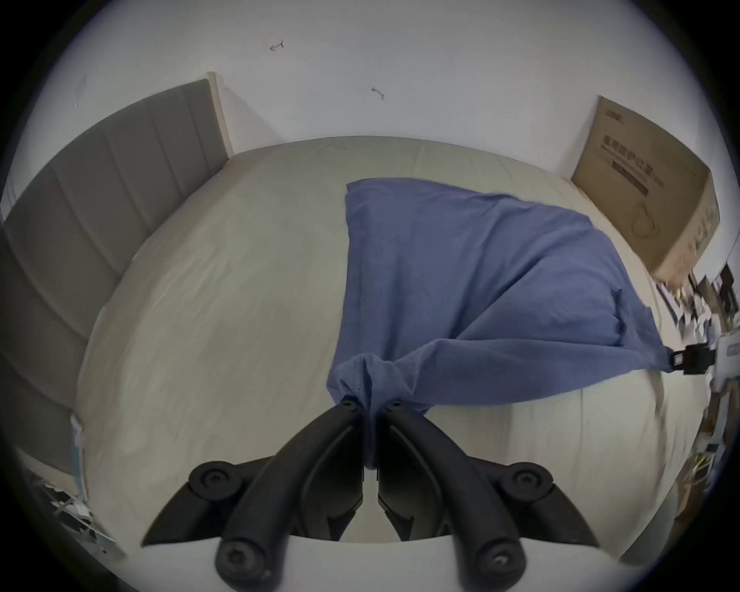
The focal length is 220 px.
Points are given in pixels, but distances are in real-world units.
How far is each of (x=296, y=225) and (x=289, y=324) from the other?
0.170 meters

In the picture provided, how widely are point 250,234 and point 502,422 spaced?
0.398 meters

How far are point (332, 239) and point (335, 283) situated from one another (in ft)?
0.253

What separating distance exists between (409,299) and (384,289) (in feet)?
0.084

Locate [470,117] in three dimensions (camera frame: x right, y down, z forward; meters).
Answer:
(0.357, -0.642, 0.555)

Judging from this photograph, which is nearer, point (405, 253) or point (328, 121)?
point (405, 253)

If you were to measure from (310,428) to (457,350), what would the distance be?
0.115m

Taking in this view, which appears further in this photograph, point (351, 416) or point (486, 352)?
point (486, 352)

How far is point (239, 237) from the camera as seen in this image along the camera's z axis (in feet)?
0.978

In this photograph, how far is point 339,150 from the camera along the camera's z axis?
0.527m

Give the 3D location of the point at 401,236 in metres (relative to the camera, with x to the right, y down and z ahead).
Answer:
(0.037, -0.073, 0.257)

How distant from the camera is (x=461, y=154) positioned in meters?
0.547

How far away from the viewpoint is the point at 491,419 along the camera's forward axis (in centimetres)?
15.4

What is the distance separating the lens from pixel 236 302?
0.746ft

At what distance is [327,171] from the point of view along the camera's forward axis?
1.414 ft

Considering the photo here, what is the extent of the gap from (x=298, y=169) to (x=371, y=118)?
38.8 cm

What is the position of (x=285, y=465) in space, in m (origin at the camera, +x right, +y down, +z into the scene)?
(-0.025, 0.049, 0.048)

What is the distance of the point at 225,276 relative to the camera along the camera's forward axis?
0.824 ft

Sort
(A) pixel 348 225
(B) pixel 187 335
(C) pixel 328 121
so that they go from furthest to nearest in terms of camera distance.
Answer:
(C) pixel 328 121, (A) pixel 348 225, (B) pixel 187 335

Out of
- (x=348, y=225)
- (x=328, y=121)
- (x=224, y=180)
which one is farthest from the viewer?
(x=328, y=121)

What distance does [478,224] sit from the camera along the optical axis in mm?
264

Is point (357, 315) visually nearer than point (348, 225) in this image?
Yes

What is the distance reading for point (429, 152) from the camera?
52.9cm
